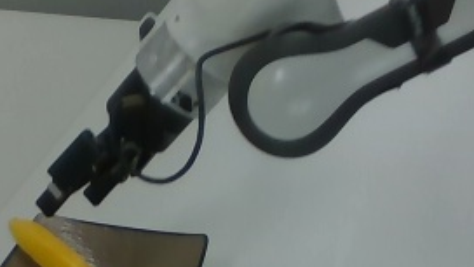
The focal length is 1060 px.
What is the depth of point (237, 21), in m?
0.92
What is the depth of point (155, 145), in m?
1.01
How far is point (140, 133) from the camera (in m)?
1.00
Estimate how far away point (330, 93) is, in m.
0.84
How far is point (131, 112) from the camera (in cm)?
99.1
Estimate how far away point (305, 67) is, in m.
0.84
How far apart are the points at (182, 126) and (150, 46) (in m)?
0.08
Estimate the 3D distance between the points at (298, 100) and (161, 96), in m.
0.17
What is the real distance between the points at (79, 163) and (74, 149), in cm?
1.4
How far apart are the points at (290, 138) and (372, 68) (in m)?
0.08
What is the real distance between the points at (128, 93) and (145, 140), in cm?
4.7
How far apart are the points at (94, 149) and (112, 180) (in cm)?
12.9
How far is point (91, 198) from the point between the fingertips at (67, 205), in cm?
4.4
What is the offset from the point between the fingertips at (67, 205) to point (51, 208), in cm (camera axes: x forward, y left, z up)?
-5.2, 1.2, -0.6
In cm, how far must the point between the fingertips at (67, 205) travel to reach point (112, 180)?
5.7
